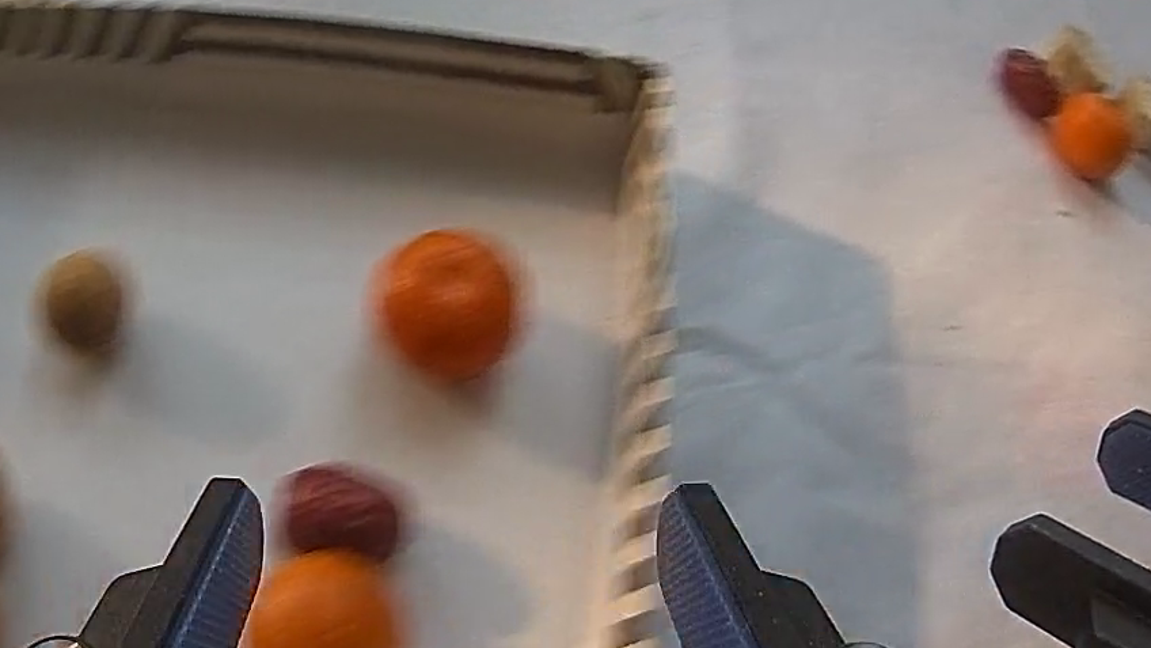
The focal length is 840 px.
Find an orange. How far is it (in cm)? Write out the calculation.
Pixel: (448, 302)
Endpoints: (395, 248), (505, 359)
Apparent size = √((505 - 395)² + (359 - 248)²) = 156 px
True size ≈ 3.4 cm
Depth = focal length × true size / apparent size = 840 × 3.4 / 156 = 18.3 cm
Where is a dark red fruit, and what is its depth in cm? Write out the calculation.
Pixel: (340, 510)
Endpoints: (279, 503), (405, 522)
Apparent size = √((405 - 279)² + (522 - 503)²) = 127 px
True size ≈ 2.6 cm
Depth = focal length × true size / apparent size = 840 × 2.6 / 127 = 17.2 cm
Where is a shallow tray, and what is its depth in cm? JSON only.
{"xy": [645, 258], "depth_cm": 19.0}
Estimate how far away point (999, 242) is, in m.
0.225
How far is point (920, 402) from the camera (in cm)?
19.9
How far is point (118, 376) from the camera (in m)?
0.192
